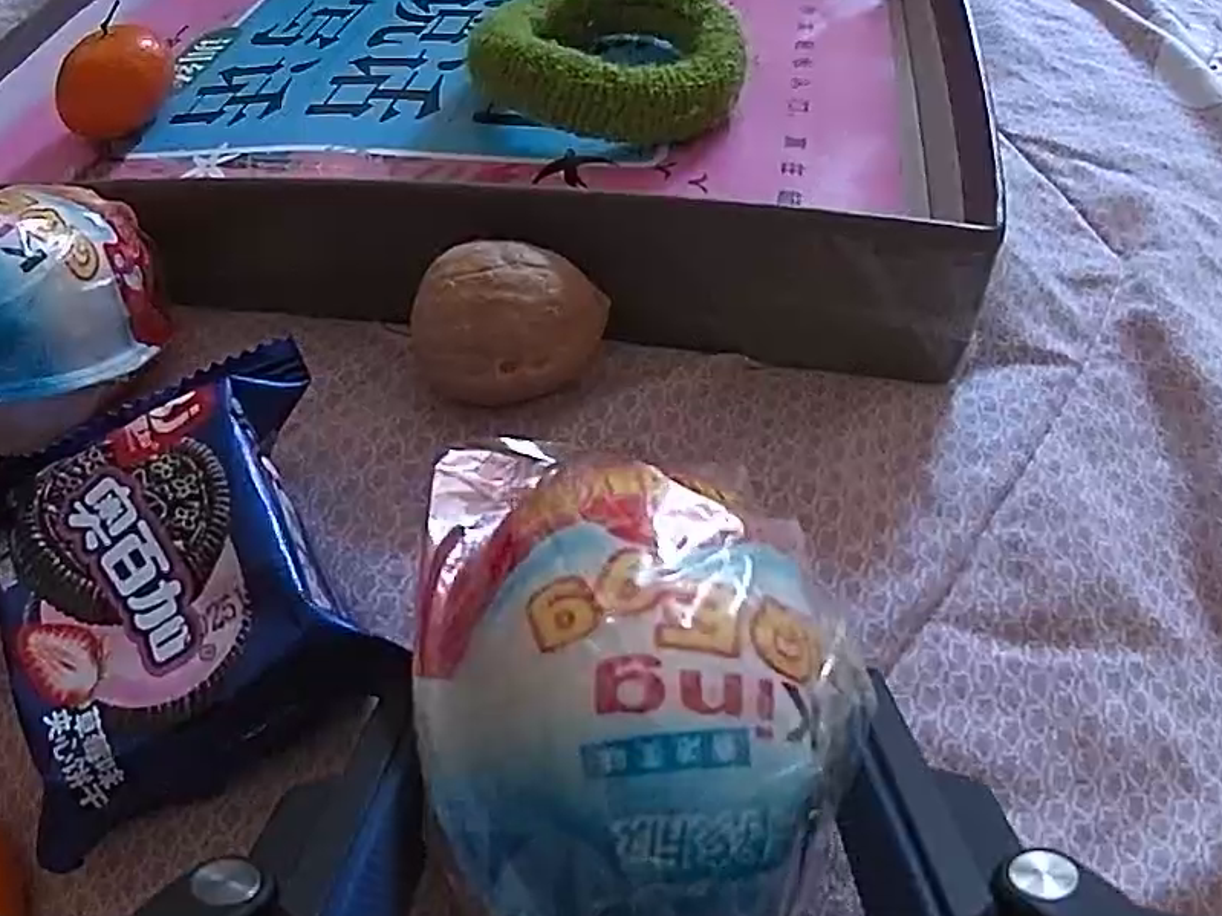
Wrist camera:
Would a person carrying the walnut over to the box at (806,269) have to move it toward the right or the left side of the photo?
Right.
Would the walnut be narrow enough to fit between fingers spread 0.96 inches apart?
No.
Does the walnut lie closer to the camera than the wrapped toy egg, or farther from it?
Farther.
